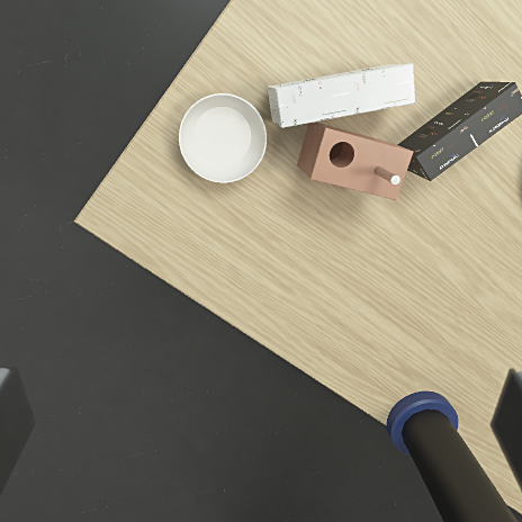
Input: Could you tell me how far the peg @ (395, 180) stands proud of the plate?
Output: About 0.045 m.
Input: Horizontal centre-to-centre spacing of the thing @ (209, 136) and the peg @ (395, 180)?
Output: About 0.143 m.
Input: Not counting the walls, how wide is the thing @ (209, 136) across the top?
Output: About 0.082 m.
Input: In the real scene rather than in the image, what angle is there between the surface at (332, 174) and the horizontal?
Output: About 0 deg.
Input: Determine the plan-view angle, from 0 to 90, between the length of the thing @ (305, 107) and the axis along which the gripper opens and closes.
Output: About 10 deg.
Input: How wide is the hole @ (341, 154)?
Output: About 0.023 m.
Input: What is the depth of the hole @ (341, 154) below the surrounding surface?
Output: About 0.045 m.
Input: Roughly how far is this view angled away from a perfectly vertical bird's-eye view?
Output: About 22 deg.
